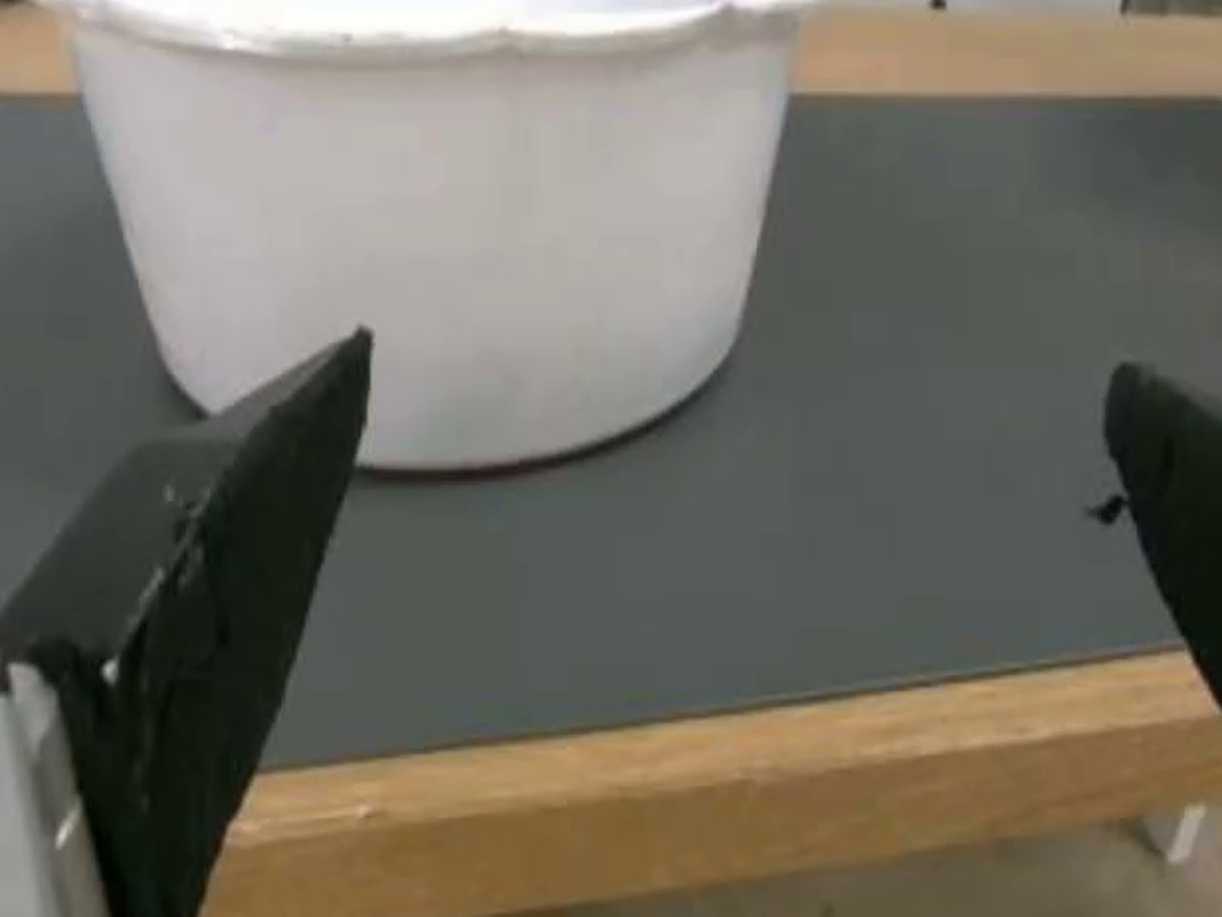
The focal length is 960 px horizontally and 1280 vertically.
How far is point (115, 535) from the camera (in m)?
0.09
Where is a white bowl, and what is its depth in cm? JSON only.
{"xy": [460, 119], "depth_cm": 21.7}
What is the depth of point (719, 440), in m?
0.28
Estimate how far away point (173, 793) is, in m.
0.08
